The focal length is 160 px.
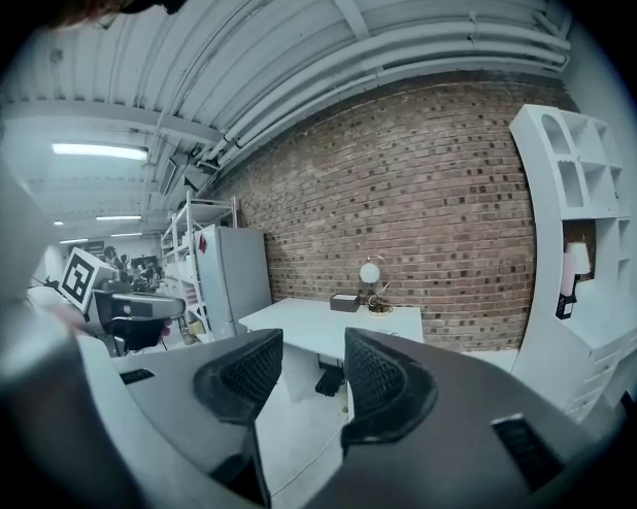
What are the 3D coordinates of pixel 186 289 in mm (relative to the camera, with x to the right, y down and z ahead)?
(-1727, 463, 1650)

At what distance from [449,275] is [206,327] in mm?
2233

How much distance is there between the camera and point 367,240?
3.668 ft

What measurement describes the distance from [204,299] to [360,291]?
1517 millimetres

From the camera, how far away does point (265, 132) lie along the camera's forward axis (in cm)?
129.9

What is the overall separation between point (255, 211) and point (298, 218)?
2.184ft

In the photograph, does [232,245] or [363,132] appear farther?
[232,245]

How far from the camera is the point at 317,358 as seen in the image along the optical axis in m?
1.309

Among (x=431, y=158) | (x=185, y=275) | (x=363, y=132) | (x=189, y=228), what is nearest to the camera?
(x=431, y=158)

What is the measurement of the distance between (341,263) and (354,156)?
861 mm

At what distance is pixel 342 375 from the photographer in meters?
1.217

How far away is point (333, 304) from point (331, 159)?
1.177 metres

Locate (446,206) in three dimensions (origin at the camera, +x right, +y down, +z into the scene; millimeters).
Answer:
(825, -303, 816)

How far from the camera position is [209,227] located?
1144mm

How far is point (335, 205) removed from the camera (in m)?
1.215

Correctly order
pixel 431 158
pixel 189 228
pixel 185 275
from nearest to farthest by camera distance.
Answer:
pixel 431 158
pixel 189 228
pixel 185 275

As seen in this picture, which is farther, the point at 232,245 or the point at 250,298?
the point at 250,298

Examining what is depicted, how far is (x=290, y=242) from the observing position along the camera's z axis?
149.2 centimetres

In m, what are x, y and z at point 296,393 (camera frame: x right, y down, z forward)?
(-0.170, 1.104, 1.001)

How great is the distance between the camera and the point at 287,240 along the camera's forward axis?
1511 millimetres

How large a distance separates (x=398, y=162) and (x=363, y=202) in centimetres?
38.7

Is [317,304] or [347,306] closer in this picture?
[347,306]

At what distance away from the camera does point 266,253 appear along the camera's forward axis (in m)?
1.680
